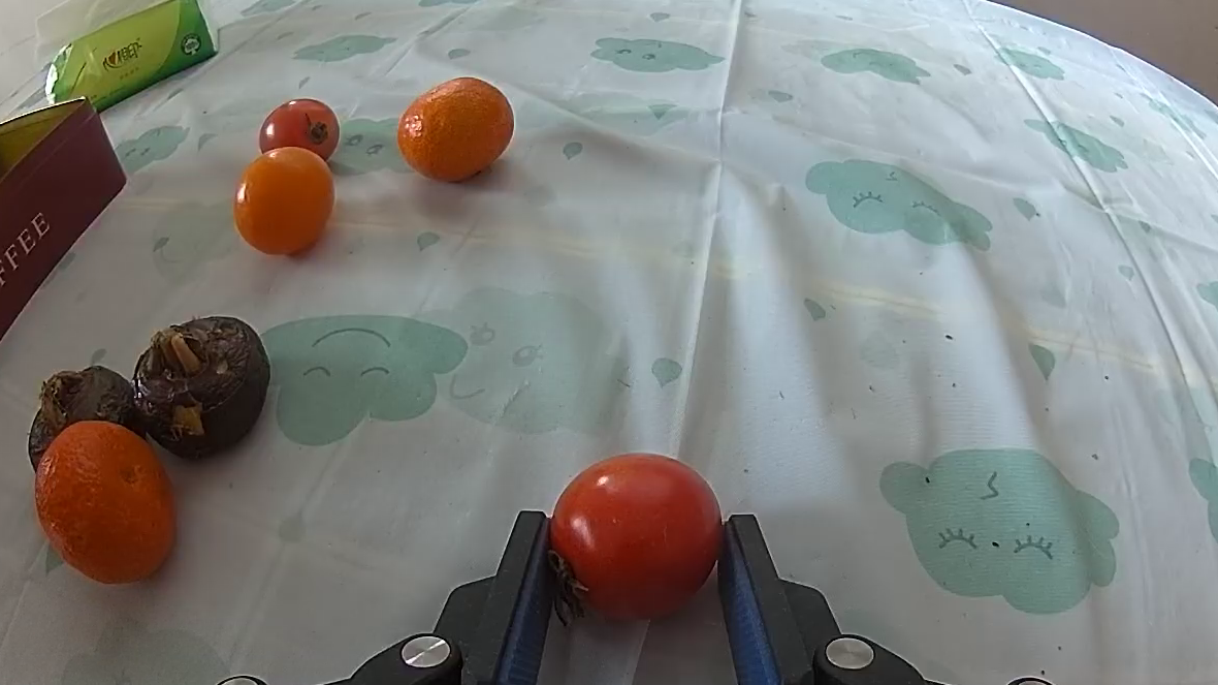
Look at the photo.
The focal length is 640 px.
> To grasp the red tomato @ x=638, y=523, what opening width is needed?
Roughly 3 cm.
